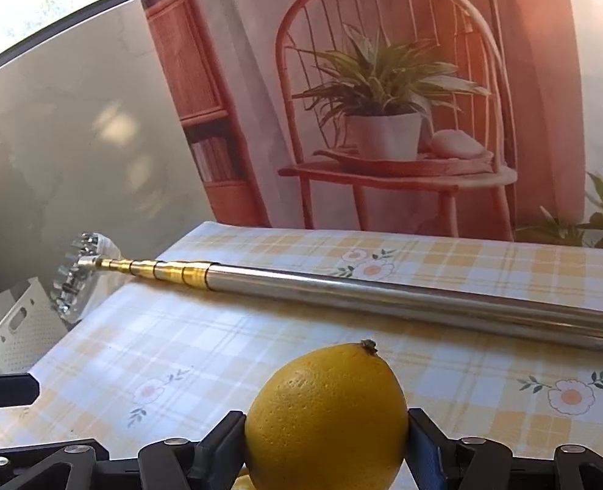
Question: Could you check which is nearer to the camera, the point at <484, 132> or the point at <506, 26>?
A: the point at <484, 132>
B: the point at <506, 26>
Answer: B

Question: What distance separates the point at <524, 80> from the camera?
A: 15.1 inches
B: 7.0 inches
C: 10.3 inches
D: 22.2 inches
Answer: D

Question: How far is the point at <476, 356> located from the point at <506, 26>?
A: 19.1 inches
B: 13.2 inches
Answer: A

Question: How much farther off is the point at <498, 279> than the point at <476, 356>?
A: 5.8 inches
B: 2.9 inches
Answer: B

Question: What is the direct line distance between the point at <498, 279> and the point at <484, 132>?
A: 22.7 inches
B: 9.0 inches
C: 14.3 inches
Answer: C

